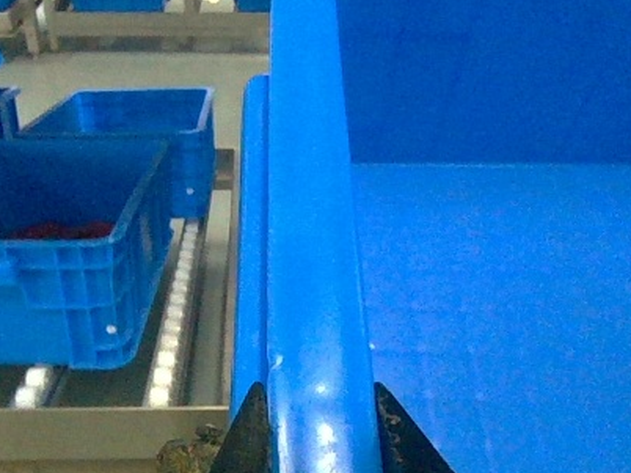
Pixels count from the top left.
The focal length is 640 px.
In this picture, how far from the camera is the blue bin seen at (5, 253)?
about 628 millimetres
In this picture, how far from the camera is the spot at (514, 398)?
about 258 millimetres
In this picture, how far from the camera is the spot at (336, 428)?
about 88 millimetres
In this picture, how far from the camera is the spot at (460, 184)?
about 319 millimetres
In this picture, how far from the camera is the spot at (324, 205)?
about 111 millimetres
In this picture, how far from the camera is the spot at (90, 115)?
about 1320 millimetres
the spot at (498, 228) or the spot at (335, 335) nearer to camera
the spot at (335, 335)
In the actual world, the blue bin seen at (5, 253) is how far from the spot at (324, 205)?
about 609 millimetres
